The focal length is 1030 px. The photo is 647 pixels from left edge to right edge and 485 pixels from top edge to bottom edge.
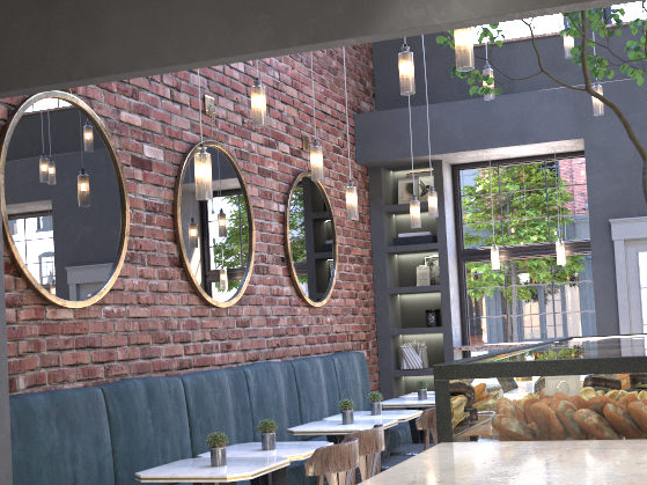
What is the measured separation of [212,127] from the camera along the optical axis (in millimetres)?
7433

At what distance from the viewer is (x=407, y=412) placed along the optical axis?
7154 millimetres

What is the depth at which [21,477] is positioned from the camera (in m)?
4.82

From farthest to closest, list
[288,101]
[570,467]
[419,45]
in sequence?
1. [419,45]
2. [288,101]
3. [570,467]

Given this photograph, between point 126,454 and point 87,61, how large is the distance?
228 cm

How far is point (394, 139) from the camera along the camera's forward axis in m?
10.2

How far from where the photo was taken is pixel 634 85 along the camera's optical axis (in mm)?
9392

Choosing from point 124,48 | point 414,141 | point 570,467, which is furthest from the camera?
point 414,141

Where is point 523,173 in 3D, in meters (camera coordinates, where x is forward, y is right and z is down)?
(10.48, 2.05, -0.71)

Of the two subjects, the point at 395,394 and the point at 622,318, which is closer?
the point at 622,318

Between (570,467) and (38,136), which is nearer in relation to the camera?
(570,467)

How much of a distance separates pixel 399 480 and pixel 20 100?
172 inches

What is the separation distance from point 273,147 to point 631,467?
706cm

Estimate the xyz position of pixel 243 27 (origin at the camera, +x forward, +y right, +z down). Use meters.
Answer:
(4.20, -0.32, -0.87)

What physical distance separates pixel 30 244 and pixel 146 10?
1568 millimetres

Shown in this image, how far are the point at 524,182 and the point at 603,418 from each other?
346 inches

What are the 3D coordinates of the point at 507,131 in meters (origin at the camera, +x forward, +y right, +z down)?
(9.80, 1.76, -1.06)

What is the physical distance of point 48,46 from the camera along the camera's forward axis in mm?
4538

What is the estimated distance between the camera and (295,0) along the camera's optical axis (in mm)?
4122

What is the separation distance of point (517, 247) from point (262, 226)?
11.2ft

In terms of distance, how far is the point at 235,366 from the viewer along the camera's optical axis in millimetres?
7446

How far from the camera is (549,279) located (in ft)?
33.9

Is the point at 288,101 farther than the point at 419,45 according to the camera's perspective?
No
